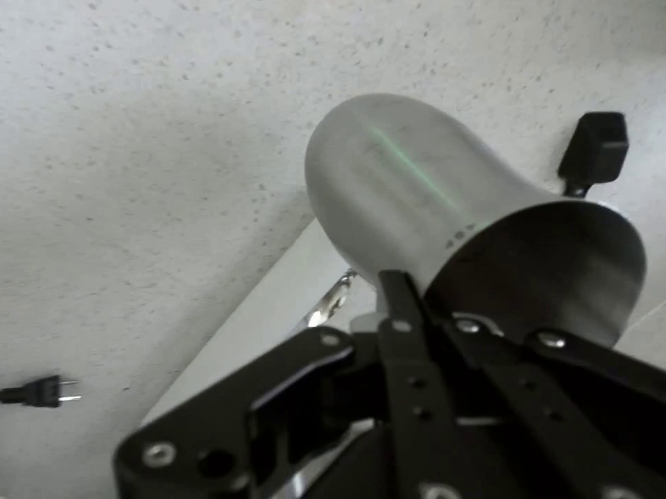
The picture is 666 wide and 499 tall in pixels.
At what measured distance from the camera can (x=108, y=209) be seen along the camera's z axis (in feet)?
1.126

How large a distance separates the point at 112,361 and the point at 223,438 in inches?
14.73

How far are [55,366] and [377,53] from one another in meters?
0.348

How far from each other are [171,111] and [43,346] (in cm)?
22.1

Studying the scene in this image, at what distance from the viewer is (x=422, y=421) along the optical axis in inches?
3.42

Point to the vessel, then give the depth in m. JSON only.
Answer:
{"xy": [390, 166], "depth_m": 0.189}

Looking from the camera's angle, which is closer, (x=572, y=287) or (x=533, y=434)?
(x=533, y=434)

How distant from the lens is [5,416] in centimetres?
42.6

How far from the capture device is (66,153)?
31.5 centimetres

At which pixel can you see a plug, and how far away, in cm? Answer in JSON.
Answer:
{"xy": [45, 391], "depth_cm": 39.5}

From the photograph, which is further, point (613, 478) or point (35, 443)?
point (35, 443)

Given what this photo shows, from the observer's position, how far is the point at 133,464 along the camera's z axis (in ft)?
0.260

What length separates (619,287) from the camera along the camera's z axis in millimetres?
180

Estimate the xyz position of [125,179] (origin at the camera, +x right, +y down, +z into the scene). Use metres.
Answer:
(-0.138, -0.047, 0.334)

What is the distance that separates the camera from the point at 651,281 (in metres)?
0.524

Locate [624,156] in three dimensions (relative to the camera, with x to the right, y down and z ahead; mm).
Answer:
(216, -69, 388)

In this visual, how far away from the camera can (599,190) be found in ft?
1.425

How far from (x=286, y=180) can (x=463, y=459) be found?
30.2 centimetres

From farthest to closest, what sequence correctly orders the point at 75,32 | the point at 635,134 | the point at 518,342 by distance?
the point at 635,134, the point at 75,32, the point at 518,342
